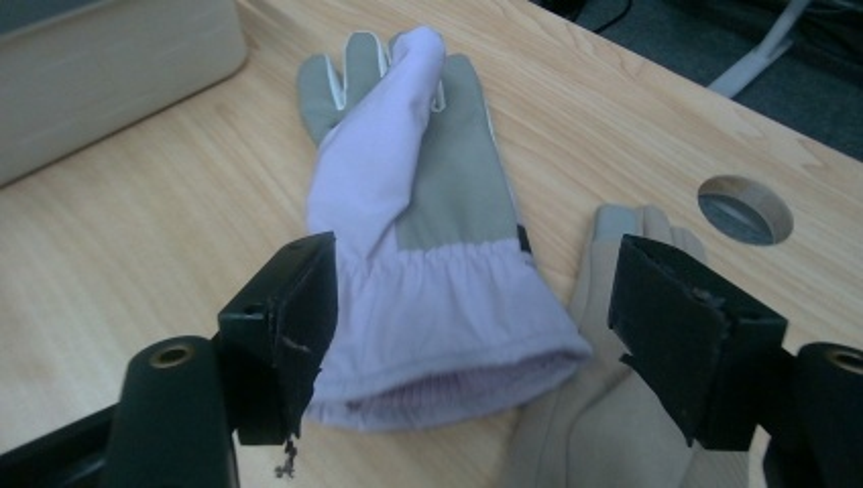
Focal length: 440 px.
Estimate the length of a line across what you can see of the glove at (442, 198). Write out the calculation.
Real size: about 18.2 cm
Opposite edges: (438, 35), (449, 421)
Apparent size = sqrt((449 - 438)^2 + (421 - 35)^2) = 386 px
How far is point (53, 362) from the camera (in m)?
0.193
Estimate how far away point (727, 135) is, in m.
0.277
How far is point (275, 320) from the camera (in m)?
0.067
